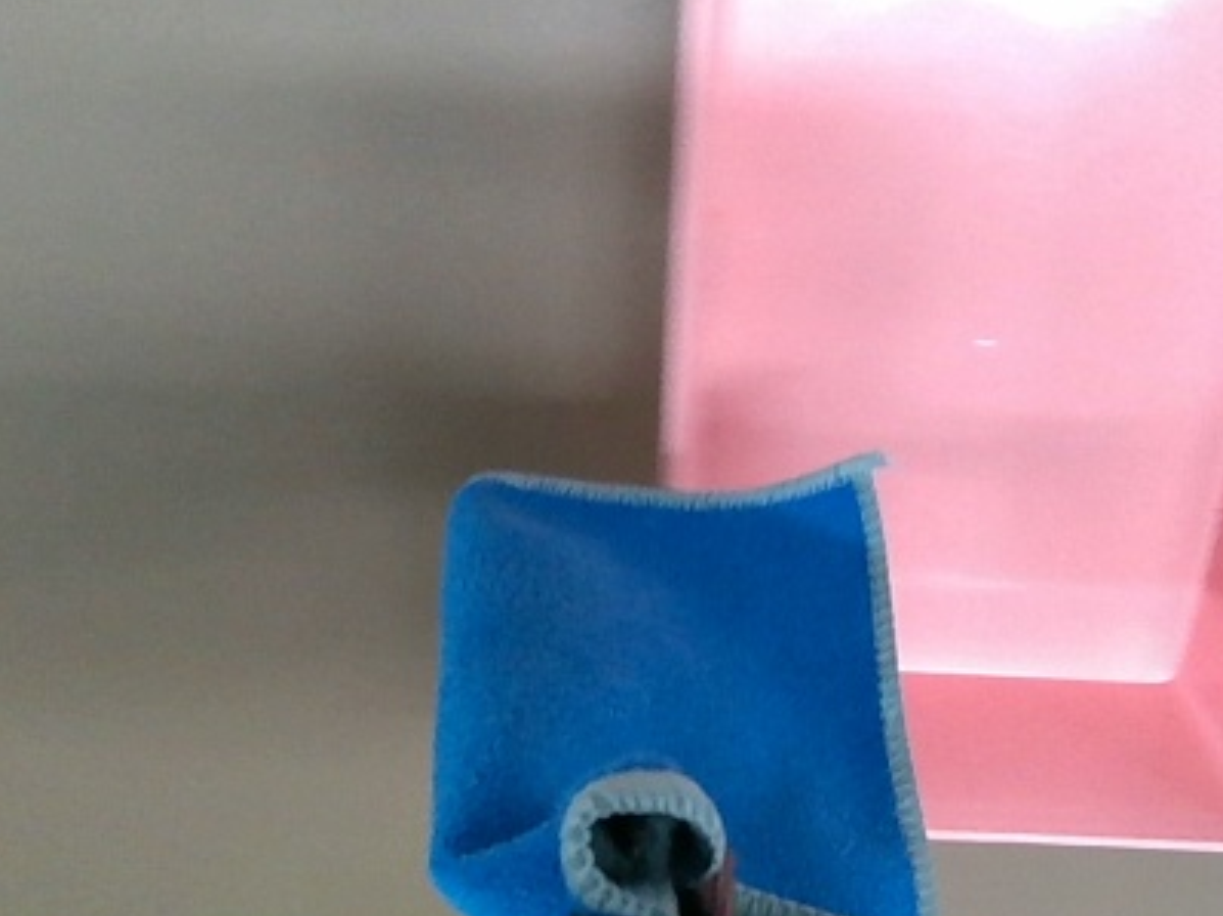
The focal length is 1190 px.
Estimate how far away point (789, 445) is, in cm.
48.2
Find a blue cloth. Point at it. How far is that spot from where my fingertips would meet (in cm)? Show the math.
Where the fingertips would meet: pixel (661, 902), depth ≈ 16.4 cm
Blue cloth: pixel (672, 693), depth ≈ 19.5 cm
Ahead = object depth − fingertip depth = 19.5 − 16.4 = 3.1 cm
Right of the fingertips ≈ 0.0 cm
Down from the fingertips ≈ -2.3 cm
Distance = √(ahead² + right² + down²) = √(3.1² + 0.0² + (-2.3)²) = 3.9 cm
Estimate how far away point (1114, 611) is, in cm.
51.4
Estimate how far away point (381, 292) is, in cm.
45.9
